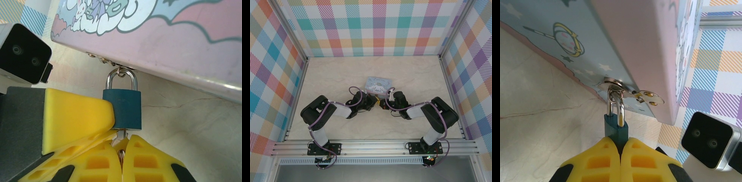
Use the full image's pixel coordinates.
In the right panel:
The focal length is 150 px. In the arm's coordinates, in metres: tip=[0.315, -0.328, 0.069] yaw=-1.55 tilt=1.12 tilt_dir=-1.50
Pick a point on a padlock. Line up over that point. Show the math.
Padlock: pixel (616, 129)
Spot straight below the gripper: (560, 127)
Error right in the picture ≈ -0.004 m
Error up in the picture ≈ 0.016 m
Picture right, in the arm's axes = (cos(yaw), sin(yaw)) = (cos(-1.55), sin(-1.55)) = (0.021, -1.000)
Picture up, in the arm's axes = (-sin(yaw), cos(yaw)) = (1.000, 0.021)
Move = error right × picture right + error up × picture up = -0.004 × (0.021, -1.000) + 0.016 × (1.000, 0.021) = (0.016, 0.004) m
Goal = tip + move = (0.315, -0.328) + (0.016, 0.004) = (0.331, -0.324) m
Length of the move = √(0.016² + 0.004²) = 0.016 m
Lined up already (within 0.02 m)? 0.016 < 0.02, so yes
